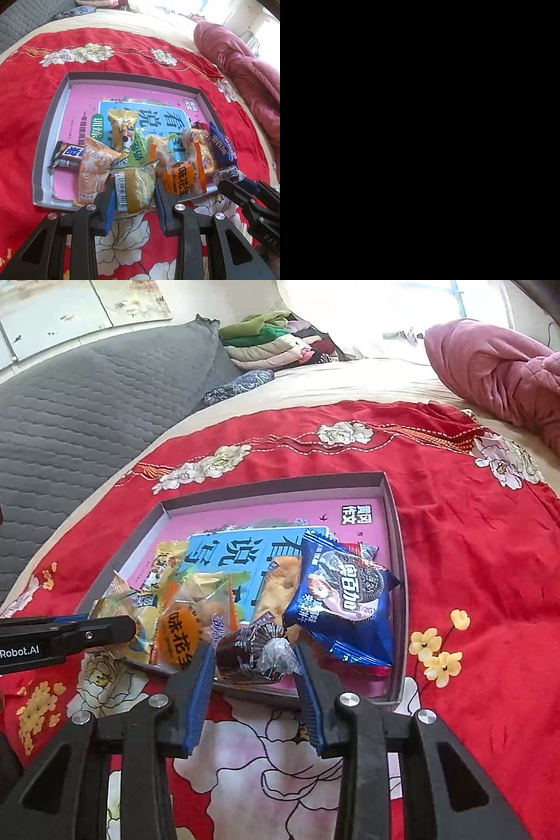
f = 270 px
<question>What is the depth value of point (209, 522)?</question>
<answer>around 32 centimetres</answer>
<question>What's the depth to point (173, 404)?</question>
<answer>around 97 centimetres</answer>
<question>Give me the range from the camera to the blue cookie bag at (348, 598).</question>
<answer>around 13 centimetres</answer>
